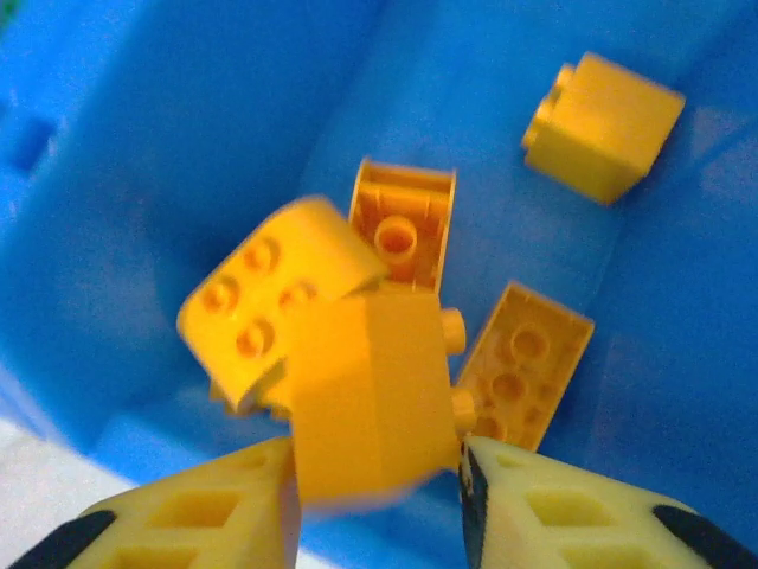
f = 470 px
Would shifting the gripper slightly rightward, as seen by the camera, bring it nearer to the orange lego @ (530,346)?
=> Yes
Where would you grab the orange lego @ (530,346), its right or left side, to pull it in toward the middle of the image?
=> Left
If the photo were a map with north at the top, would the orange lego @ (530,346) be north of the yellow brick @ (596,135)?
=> No
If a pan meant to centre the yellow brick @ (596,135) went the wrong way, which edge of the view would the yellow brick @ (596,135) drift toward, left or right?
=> Right
